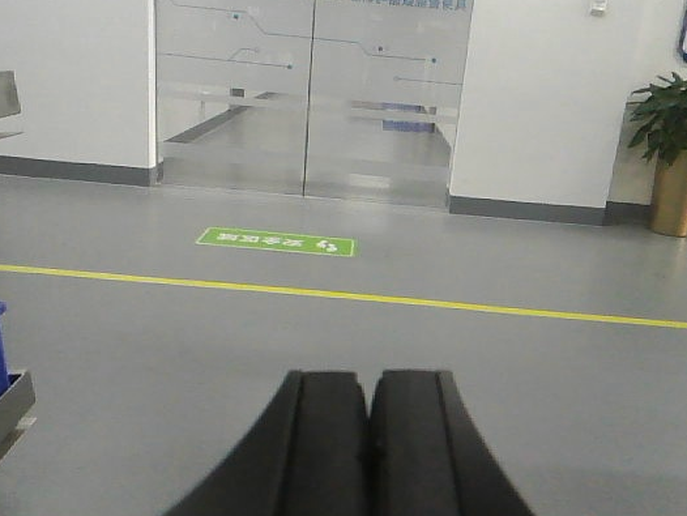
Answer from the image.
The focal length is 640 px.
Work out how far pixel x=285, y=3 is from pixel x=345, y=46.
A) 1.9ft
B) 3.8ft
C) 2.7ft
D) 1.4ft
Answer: D
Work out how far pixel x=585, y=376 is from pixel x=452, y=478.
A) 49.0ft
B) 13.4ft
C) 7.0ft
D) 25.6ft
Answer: C
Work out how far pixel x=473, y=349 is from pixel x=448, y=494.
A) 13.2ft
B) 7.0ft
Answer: B
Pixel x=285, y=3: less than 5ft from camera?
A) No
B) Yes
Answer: A
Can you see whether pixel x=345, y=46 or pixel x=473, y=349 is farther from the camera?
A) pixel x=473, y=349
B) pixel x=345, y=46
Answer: B
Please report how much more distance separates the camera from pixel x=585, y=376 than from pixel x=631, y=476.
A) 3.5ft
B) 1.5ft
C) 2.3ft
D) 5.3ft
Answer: B
